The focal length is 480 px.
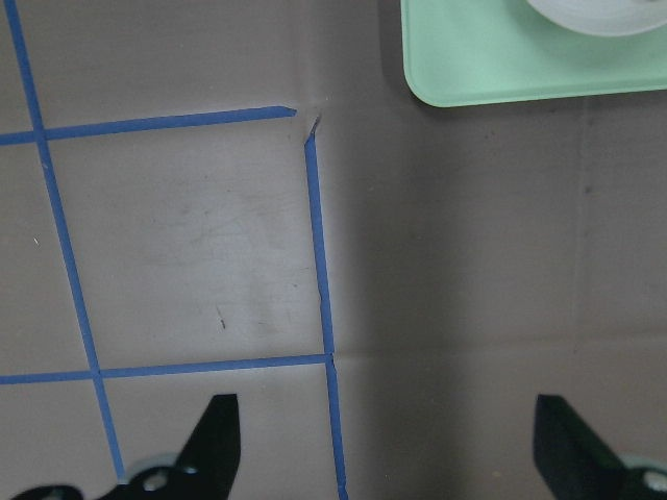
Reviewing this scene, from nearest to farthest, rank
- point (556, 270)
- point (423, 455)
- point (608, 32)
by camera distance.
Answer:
point (608, 32) < point (556, 270) < point (423, 455)

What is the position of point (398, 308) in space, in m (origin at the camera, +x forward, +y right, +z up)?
(0.462, 0.058, -0.057)

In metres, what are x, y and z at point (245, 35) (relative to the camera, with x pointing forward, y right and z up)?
(0.404, -0.078, 0.179)

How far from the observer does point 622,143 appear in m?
0.42

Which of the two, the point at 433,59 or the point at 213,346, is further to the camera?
the point at 213,346

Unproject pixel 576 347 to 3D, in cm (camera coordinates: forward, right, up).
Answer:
(46.8, 23.2, -9.6)

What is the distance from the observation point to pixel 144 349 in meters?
0.48

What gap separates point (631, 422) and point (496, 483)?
5.92 inches

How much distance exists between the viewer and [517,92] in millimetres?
408

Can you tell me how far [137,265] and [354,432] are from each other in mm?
274

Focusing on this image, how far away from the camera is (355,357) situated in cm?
47.6

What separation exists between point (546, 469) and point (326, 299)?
0.33 meters

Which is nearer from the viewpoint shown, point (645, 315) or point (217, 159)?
point (217, 159)

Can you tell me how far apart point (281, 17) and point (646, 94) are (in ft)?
1.04

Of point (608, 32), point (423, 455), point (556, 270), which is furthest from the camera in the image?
point (423, 455)

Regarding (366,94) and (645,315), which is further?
(645,315)

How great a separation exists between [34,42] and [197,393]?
35.3 cm

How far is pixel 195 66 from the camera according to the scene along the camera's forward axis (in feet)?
1.35

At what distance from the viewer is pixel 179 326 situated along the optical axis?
0.47 metres

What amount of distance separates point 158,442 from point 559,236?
450mm

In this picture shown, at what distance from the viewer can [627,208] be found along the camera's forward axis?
1.423 ft

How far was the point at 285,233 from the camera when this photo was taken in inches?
17.55

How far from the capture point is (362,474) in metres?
0.51
